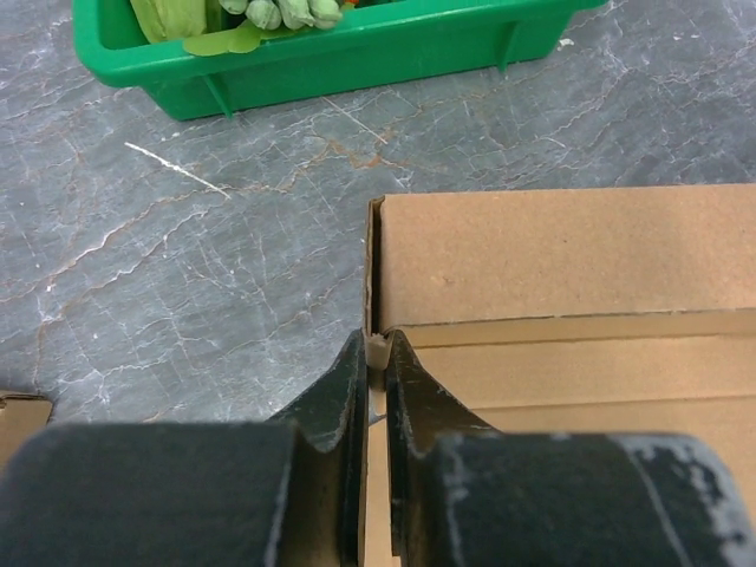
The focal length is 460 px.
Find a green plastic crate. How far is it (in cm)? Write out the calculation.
Position in the image: (405, 40)
Edges: (80, 60), (528, 60)
Apparent size = 528 − 80 = 448 px
True size ≈ 22.3 cm
Distance = focal length × true size ÷ apparent size = 460 × 22.3 ÷ 448 = 22.9 cm
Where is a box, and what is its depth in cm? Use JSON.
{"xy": [584, 310], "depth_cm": 8.6}
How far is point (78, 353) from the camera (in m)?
0.228
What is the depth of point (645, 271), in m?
0.089
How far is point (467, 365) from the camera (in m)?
0.212
